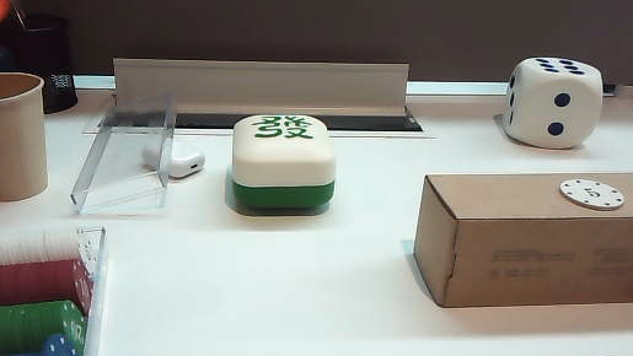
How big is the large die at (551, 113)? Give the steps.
Real size: about 10.3 cm
Edges: (546, 146), (560, 58)
Apparent size = sqrt((560 - 546)^2 + (146 - 58)^2) = 89 px
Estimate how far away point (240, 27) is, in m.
0.715
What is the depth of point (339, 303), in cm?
36.9
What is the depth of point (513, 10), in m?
0.714
